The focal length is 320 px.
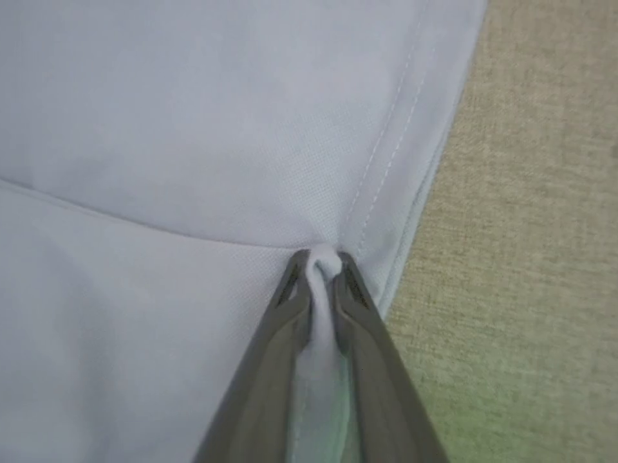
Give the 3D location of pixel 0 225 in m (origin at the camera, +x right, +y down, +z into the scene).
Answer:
(-0.109, -0.002, 0.110)

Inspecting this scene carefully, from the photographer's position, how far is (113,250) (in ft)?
0.343

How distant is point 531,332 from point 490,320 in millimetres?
11

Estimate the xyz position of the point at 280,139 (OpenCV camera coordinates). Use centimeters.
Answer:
(-0.9, -2.9, 10.2)

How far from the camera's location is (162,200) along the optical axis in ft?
0.348

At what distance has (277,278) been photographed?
0.097 m

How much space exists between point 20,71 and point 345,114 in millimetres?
124

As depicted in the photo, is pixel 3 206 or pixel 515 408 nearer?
pixel 515 408

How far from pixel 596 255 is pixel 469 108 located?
56mm

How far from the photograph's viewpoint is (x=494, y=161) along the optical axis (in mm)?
95

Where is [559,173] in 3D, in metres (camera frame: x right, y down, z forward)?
(0.074, -0.017, 0.092)

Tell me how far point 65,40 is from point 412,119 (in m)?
0.130

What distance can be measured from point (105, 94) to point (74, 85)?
14 mm

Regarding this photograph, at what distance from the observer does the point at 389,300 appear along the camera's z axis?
0.095 meters

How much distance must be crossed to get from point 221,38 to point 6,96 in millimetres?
86

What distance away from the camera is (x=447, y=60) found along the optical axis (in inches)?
3.90

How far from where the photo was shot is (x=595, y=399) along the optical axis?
0.278 feet

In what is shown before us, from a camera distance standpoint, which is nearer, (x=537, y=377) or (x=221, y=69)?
(x=537, y=377)

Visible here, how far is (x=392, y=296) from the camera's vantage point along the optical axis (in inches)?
3.73

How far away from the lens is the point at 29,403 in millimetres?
101
